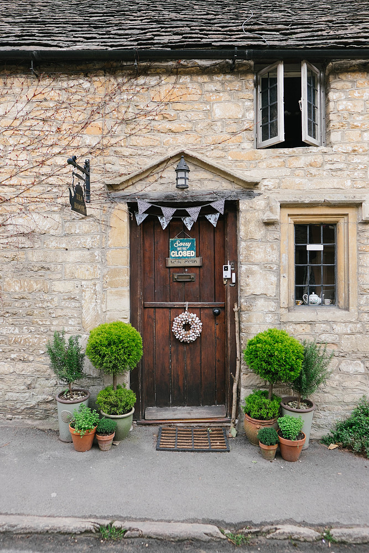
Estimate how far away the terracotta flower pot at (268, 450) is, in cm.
367.0
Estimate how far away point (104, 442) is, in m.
3.805
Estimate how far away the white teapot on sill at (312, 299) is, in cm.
444.5
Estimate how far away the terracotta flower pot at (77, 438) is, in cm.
377.5
